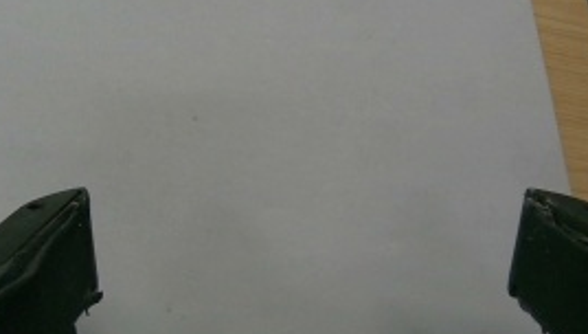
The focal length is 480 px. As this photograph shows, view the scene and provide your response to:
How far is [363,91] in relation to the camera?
163 mm

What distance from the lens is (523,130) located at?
16.1 centimetres

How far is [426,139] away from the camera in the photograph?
0.155 metres

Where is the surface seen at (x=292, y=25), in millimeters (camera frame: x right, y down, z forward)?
(-1, -52, 177)

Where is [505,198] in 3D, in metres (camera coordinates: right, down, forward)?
(0.063, 0.010, 0.147)

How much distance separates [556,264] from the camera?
0.085 metres

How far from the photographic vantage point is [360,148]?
0.151m

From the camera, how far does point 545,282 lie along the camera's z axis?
0.285 feet

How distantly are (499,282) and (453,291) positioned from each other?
0.014 metres

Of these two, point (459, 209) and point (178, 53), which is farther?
point (178, 53)

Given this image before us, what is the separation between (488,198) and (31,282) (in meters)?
0.125

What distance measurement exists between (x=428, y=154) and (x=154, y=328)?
3.77 inches

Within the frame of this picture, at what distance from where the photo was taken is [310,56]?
16.9cm

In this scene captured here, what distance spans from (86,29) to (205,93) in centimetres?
5.2

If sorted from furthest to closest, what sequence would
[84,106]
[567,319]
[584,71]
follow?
[584,71]
[84,106]
[567,319]

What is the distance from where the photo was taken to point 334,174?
0.474 feet

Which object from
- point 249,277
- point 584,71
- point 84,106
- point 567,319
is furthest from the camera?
point 584,71

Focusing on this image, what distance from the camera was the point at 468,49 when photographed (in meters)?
0.179

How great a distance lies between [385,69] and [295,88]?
3.3cm

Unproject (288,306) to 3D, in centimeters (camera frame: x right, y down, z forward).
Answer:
(-0.2, 3.6, 12.2)

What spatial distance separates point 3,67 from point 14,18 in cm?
2.4

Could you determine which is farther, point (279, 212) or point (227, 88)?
point (227, 88)

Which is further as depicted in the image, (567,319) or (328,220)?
(328,220)
